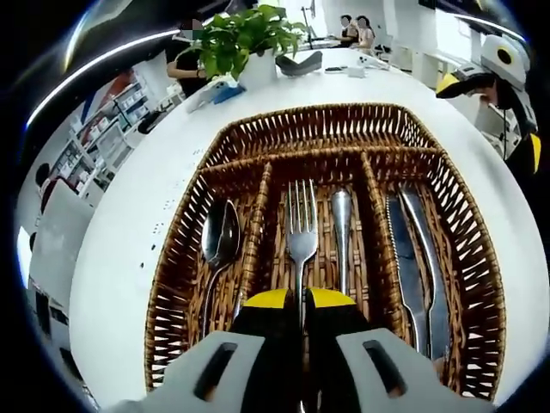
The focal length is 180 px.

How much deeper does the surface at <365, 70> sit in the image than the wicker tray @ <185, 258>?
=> 12.7 inches
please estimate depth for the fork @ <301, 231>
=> 5.7 inches
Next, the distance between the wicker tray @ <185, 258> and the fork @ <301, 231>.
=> 4.2 inches
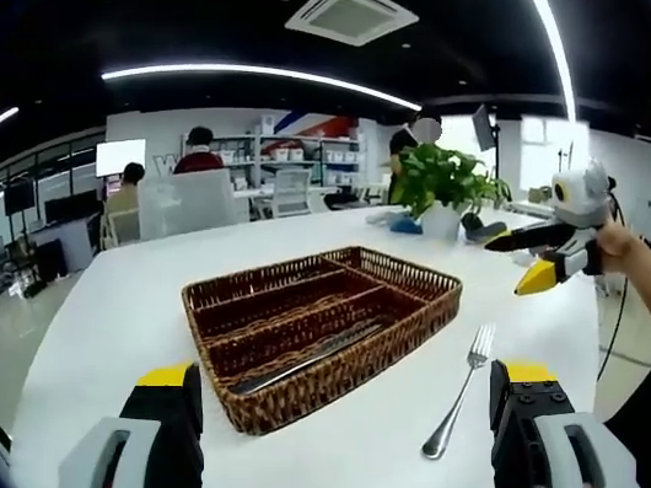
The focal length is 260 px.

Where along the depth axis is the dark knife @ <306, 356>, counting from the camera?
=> 10.6 inches
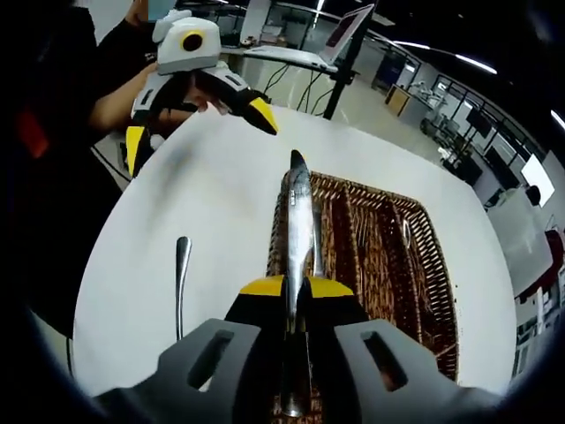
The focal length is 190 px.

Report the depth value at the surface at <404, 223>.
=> 10.0 inches
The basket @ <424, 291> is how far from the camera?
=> 8.0 inches
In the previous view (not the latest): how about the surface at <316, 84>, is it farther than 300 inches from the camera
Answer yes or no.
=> no
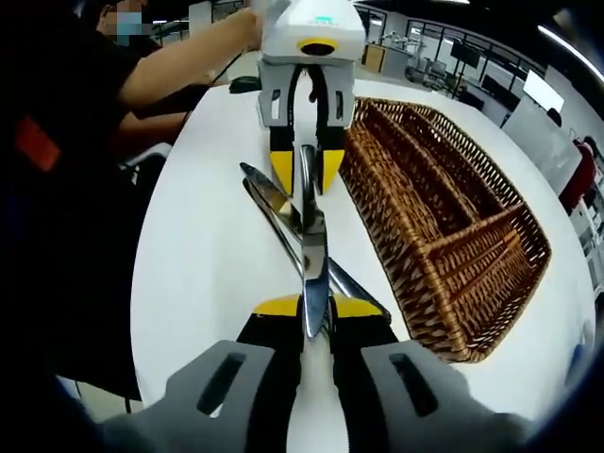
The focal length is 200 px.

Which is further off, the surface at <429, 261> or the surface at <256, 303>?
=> the surface at <256, 303>
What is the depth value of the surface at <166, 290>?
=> 5.2 inches
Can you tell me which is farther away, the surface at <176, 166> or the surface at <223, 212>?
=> the surface at <176, 166>
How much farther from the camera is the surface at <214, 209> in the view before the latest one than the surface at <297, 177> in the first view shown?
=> 2.5 inches
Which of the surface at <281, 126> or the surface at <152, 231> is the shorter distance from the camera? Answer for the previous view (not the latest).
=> the surface at <152, 231>
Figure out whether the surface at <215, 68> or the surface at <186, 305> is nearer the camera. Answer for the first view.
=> the surface at <186, 305>
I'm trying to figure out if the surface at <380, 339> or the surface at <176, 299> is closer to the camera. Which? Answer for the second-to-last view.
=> the surface at <380, 339>
